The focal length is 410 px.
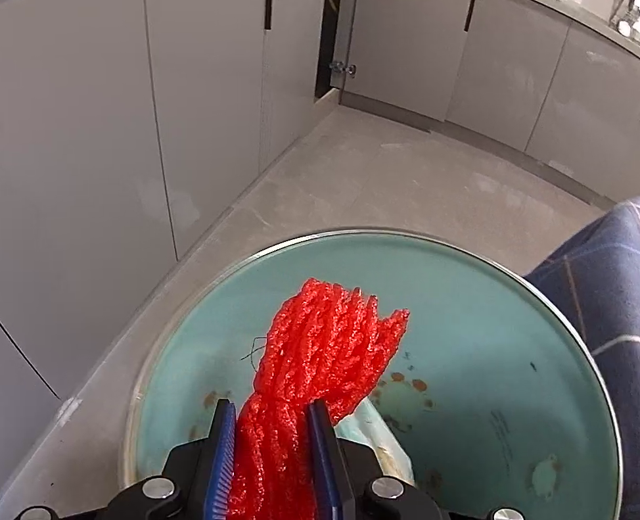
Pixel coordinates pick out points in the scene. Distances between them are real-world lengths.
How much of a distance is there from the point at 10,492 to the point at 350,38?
1.821 metres

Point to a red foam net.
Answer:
[320, 367]

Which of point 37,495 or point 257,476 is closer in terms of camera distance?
point 257,476

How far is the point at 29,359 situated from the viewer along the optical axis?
1.575ft

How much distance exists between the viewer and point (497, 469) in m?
0.223

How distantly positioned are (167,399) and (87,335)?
582 mm

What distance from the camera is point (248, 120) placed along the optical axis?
3.076 feet

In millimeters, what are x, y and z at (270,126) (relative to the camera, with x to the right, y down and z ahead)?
(-128, -370, 1074)

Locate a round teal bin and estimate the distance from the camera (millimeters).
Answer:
[497,407], 231 millimeters

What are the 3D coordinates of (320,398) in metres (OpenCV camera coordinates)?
(0.001, 0.041, 0.116)

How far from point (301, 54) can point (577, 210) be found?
1287 millimetres

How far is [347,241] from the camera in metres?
0.214

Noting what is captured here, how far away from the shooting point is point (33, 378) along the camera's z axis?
498mm

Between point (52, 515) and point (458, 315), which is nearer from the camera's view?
point (52, 515)

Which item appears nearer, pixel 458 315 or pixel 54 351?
pixel 458 315

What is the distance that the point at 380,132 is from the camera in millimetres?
1607

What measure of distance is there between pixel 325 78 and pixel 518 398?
5.519 feet

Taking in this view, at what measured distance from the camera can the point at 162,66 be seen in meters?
0.563

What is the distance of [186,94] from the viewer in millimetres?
655
